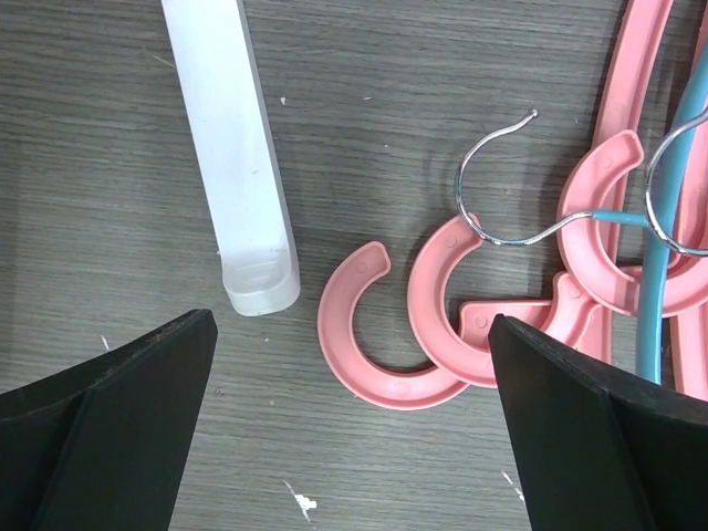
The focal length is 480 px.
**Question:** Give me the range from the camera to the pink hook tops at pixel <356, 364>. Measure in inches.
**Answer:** ~8.5 in

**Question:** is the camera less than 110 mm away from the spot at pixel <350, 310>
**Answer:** no

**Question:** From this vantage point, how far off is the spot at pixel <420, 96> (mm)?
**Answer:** ~207 mm

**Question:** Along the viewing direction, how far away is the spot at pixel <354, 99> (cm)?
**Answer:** ~20.7 cm

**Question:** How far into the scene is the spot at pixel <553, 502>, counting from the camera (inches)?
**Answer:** ~3.9 in

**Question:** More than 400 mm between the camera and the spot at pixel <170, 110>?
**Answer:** no

